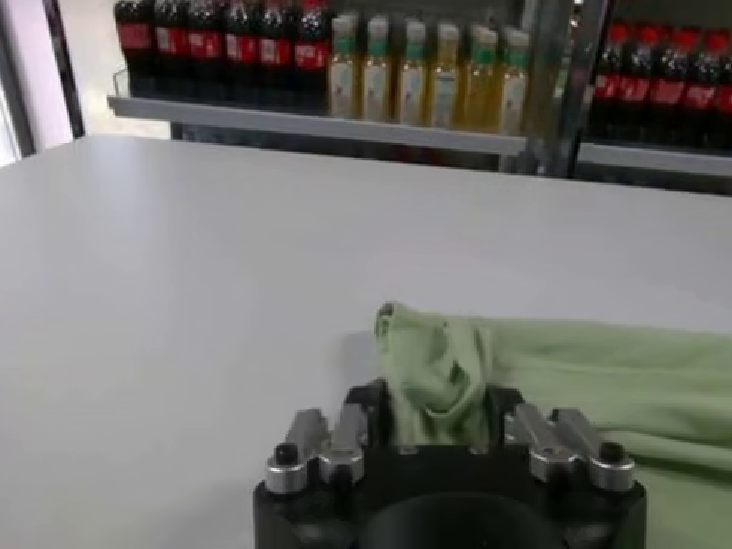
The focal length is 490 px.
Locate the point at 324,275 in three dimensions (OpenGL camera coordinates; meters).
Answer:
(-0.027, -0.001, -0.326)

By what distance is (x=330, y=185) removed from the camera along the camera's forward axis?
0.457m

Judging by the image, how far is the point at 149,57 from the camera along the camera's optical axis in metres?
0.987

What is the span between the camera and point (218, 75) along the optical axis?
38.35 inches

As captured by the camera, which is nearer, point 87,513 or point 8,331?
point 87,513

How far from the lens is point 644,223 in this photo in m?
0.432

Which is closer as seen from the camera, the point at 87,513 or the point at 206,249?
the point at 87,513

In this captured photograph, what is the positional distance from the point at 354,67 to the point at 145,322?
0.779 meters

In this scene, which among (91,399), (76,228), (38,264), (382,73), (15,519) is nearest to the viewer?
(15,519)

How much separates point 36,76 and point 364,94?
4.465ft

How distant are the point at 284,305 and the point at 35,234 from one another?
180 mm

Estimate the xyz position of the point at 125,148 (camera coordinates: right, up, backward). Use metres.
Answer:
(-0.233, 0.123, -0.497)

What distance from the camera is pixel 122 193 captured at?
1.329 feet

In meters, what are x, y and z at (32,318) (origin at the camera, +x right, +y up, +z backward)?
(-0.172, -0.023, -0.267)

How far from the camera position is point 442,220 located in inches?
16.14

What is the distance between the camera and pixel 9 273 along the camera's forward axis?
299 millimetres

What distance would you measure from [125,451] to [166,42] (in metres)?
0.959

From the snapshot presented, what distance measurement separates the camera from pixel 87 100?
164.9 centimetres

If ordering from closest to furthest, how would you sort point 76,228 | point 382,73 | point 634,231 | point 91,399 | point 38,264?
1. point 91,399
2. point 38,264
3. point 76,228
4. point 634,231
5. point 382,73

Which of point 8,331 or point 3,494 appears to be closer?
point 3,494

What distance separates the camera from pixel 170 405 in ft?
0.735

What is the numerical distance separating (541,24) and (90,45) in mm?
1358

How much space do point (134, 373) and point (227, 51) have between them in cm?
86.2
